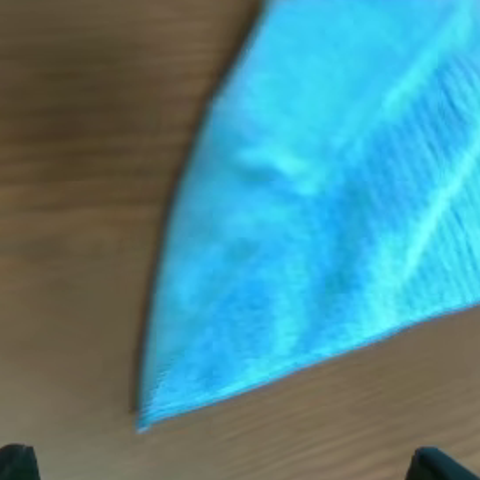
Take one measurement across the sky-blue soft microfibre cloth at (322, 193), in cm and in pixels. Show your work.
True span ≈ 17.6 cm
Opposite edges: (260, 22), (375, 340)
Apparent span = sqrt((375 - 260)^2 + (340 - 22)^2) = 338 px
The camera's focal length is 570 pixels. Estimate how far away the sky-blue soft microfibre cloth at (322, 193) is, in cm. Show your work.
Distance = focal length * true span / apparent span = 570 * 17.6 / 338 = 29.7 cm
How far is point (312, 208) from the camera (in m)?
0.30
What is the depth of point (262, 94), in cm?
28.6
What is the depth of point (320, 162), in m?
0.30
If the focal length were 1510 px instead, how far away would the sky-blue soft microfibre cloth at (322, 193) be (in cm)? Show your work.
Distance = focal length * true span / apparent span = 1510 * 17.6 / 338 = 78.6 cm
